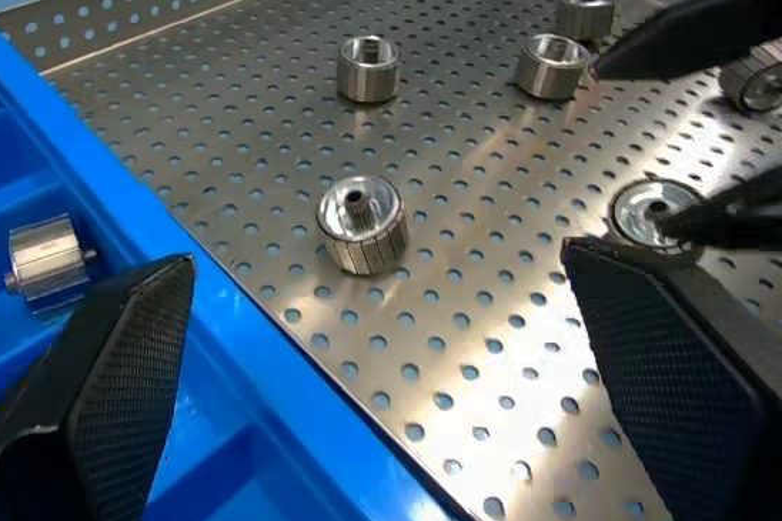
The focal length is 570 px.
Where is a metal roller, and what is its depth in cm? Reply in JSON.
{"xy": [361, 219], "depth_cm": 21.9}
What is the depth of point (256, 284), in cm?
21.5
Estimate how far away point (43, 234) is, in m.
0.19
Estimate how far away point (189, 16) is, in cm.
36.3
